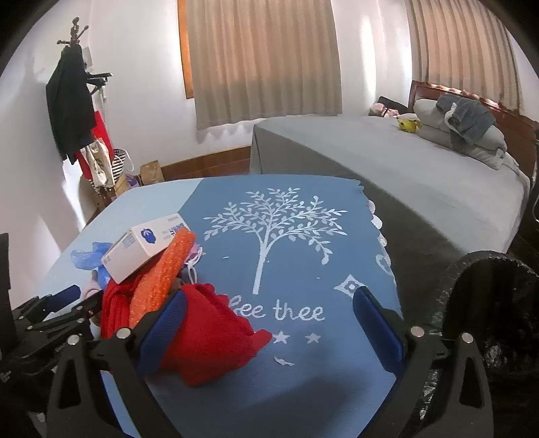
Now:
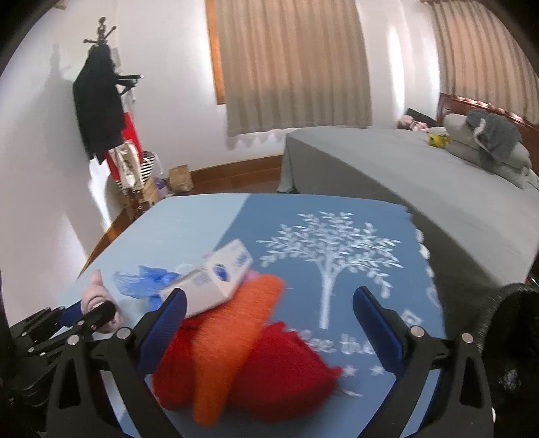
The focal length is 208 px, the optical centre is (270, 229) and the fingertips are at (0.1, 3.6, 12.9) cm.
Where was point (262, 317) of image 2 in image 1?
[175, 269]
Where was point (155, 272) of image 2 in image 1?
[104, 246]
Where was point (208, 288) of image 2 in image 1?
[134, 249]
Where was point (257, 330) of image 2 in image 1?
[168, 281]
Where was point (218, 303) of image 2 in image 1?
[144, 263]
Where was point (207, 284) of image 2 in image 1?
[133, 245]
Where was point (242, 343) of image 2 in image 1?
[155, 295]
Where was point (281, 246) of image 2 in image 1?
[225, 220]
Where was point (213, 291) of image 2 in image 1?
[139, 252]
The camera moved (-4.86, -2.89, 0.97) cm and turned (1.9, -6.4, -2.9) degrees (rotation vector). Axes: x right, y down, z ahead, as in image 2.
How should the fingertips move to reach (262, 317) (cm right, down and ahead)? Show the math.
Same point in image 1: (175, 269)
Lens distortion: too large to triangulate
Depth ≈ 12.7 cm
Right of the camera ≈ -0.5 cm
Down from the camera ≈ 5.7 cm
Offset = (right, down, depth) - fingertips = (-0.5, 5.7, 12.7) - (0.1, 3.6, 12.9) = (-0.6, 2.1, -0.2) cm
Between the fingers? no
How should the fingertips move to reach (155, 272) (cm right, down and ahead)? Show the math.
Same point in image 1: (104, 246)
Lens distortion: too large to triangulate
Depth ≈ 18.9 cm
Right of the camera ≈ -11.9 cm
Down from the camera ≈ 4.4 cm
Offset = (right, down, depth) - fingertips = (-11.9, 4.4, 18.9) - (0.1, 3.6, 12.9) = (-12.0, 0.8, 6.0) cm
Between the fingers? no
